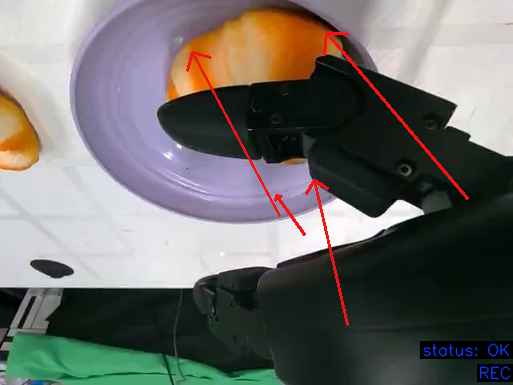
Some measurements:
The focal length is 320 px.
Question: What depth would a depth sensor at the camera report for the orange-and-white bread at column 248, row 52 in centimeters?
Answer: 14.7

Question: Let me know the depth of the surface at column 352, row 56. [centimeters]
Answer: 16.3

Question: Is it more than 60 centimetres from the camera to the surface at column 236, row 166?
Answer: No

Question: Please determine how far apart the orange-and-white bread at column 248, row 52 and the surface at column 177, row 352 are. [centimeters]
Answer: 63.8

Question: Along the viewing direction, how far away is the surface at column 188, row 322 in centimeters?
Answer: 66.3

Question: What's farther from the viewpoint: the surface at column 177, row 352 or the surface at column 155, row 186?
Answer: surface at column 177, row 352

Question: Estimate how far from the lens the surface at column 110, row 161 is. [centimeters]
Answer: 23.1

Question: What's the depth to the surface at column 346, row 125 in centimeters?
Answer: 9.5

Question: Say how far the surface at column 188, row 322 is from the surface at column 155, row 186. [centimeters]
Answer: 49.2

